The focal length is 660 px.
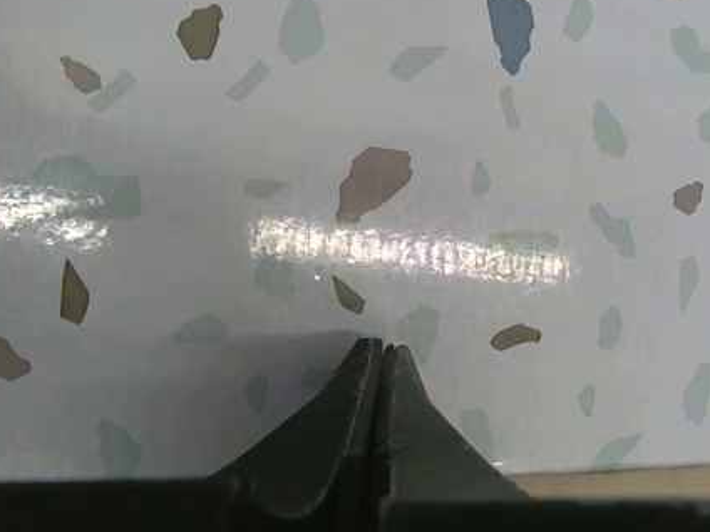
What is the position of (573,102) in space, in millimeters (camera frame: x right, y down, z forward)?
(57, -42, 164)

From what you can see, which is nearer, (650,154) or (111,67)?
(111,67)

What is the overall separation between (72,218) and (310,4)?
69mm

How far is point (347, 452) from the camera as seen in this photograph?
8.5 cm

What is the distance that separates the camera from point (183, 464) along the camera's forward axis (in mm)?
146

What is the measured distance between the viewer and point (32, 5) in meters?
0.133

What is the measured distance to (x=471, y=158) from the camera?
158 millimetres

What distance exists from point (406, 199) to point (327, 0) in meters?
0.049

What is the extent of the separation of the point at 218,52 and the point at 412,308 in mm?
72

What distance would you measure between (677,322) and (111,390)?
0.145 m

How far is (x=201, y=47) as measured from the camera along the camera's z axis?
0.464ft

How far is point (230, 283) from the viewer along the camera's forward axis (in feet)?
0.480

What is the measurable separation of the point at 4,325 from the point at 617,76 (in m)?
0.155

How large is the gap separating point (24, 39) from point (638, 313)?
0.522ft

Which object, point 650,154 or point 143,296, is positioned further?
point 650,154

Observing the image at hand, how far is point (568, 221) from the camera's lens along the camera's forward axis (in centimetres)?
16.5

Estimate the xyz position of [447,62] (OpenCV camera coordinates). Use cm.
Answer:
(2.3, -4.9, 15.5)

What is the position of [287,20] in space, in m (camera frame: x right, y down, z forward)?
(-0.015, -0.054, 0.145)

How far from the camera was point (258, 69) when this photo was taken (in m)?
0.145

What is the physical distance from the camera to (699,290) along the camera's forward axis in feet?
0.580

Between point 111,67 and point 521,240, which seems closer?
point 111,67
